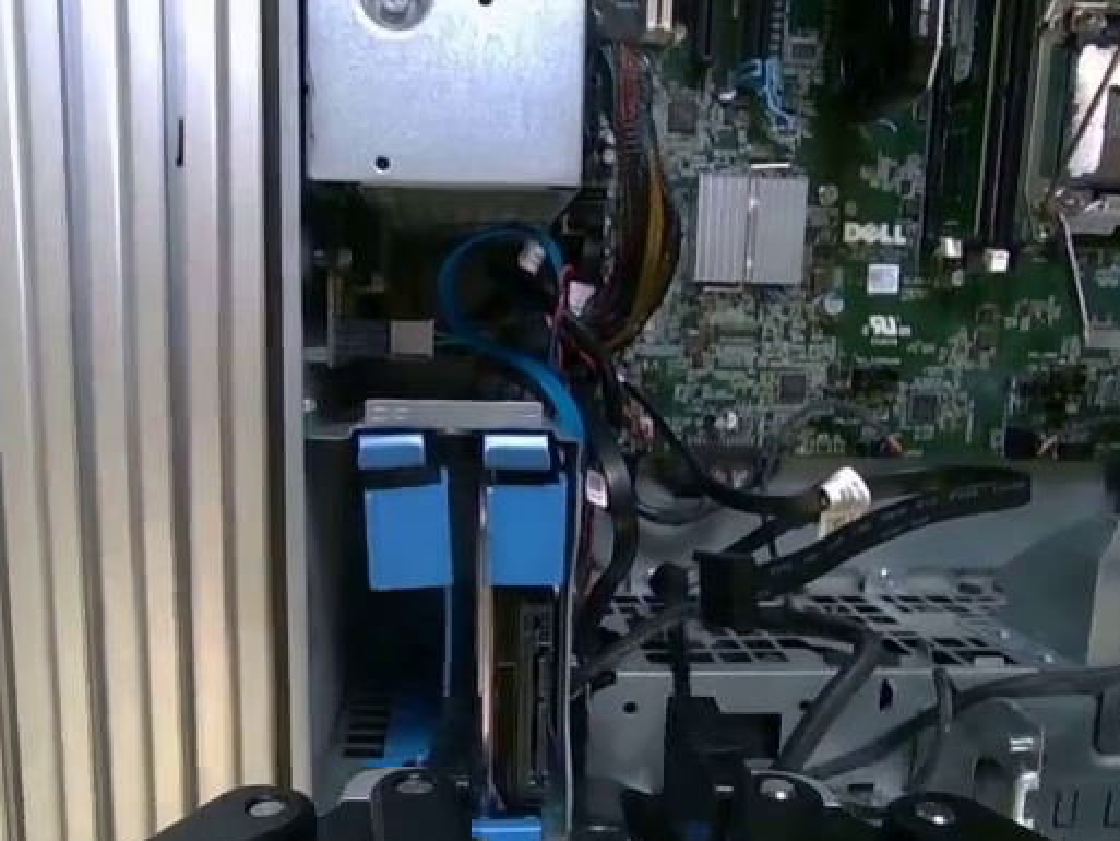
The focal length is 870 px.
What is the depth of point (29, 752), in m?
0.376
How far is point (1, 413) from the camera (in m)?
0.354
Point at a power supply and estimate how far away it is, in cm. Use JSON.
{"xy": [442, 73], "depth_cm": 19.3}
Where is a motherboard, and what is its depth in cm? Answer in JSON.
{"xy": [837, 278], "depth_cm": 35.0}
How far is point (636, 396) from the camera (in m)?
0.348
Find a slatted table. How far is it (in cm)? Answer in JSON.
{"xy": [25, 365], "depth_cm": 35.2}
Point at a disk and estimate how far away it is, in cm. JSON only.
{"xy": [520, 695], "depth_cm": 23.2}
